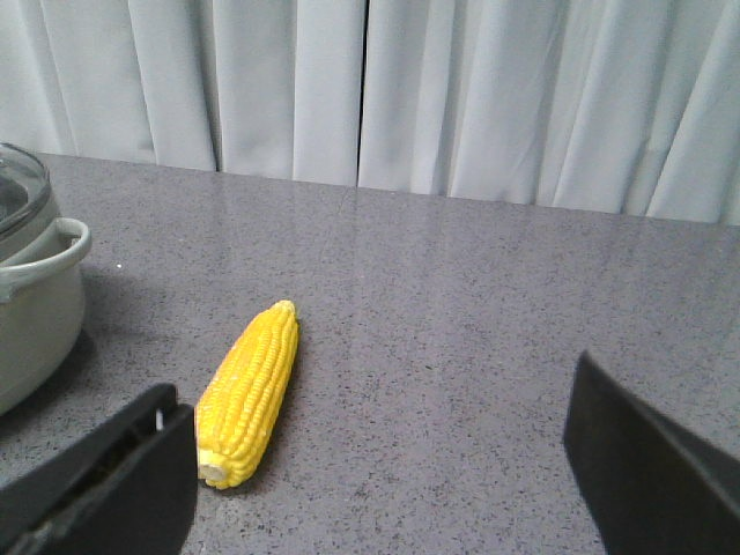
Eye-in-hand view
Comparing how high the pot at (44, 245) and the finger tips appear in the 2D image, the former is higher.
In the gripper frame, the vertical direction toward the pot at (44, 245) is down.
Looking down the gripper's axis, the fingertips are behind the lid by 315 millimetres.
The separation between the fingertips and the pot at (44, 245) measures 336 millimetres.
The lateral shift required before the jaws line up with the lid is 255 millimetres left.
